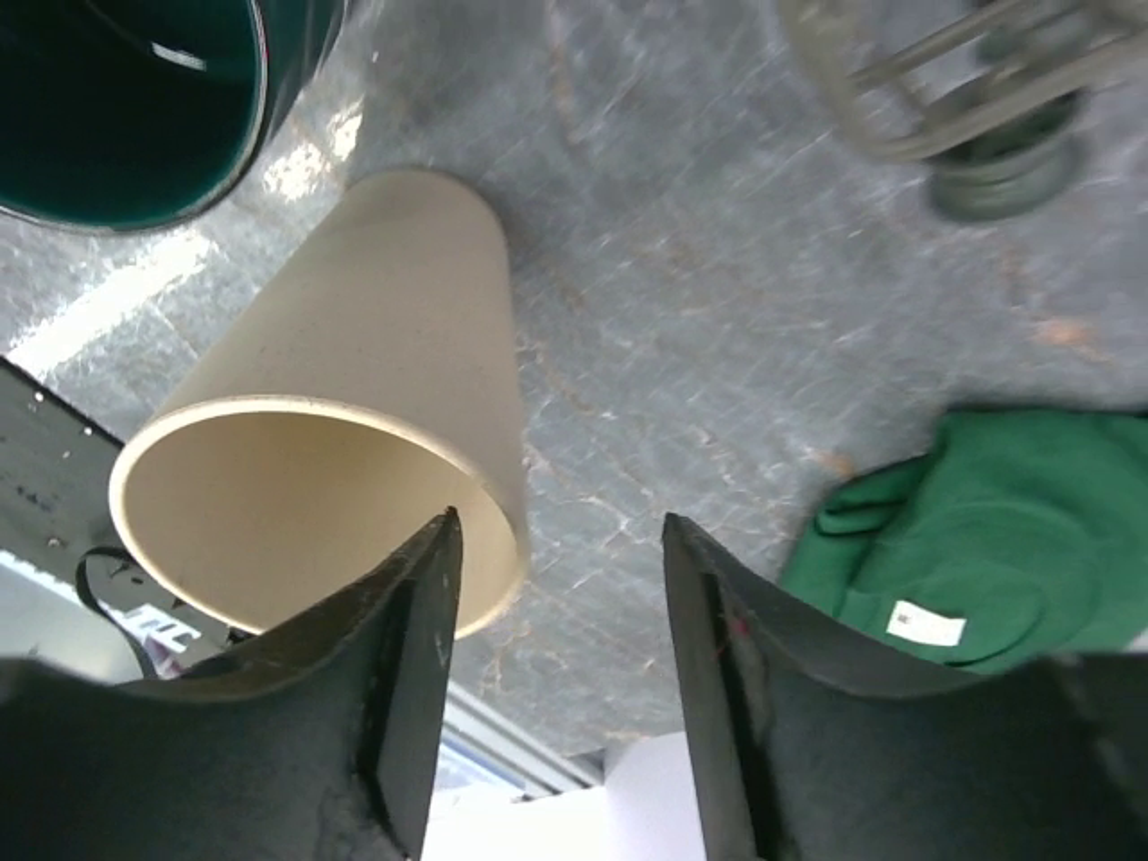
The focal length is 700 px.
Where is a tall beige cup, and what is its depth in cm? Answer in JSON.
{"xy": [352, 411], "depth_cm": 12.0}
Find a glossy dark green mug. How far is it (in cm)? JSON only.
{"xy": [140, 106], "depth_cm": 17.2}
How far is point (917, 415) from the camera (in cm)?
29.7
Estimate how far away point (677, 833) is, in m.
0.54
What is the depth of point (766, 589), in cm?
10.1
